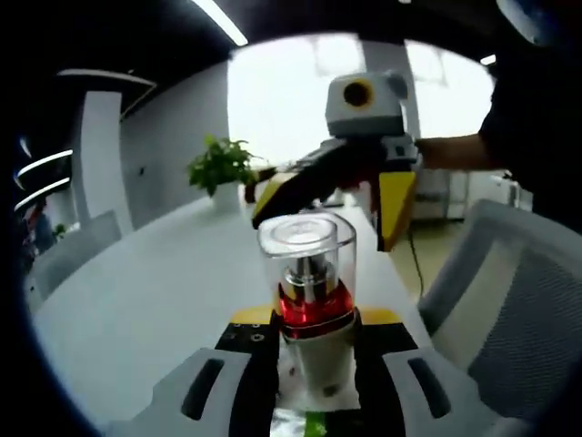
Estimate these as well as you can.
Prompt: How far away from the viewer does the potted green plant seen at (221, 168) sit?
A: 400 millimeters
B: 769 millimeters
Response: B: 769 millimeters

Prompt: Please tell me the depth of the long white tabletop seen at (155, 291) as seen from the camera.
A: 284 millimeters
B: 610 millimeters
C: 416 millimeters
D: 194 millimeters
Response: A: 284 millimeters

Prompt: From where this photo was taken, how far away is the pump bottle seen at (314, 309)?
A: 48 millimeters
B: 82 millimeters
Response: B: 82 millimeters

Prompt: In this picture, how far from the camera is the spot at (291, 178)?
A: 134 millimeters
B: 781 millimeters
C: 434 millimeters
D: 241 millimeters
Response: A: 134 millimeters

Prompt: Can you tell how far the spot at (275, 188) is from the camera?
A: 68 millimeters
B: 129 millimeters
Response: B: 129 millimeters

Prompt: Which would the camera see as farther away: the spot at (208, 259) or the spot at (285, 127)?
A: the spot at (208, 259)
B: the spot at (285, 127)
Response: B: the spot at (285, 127)

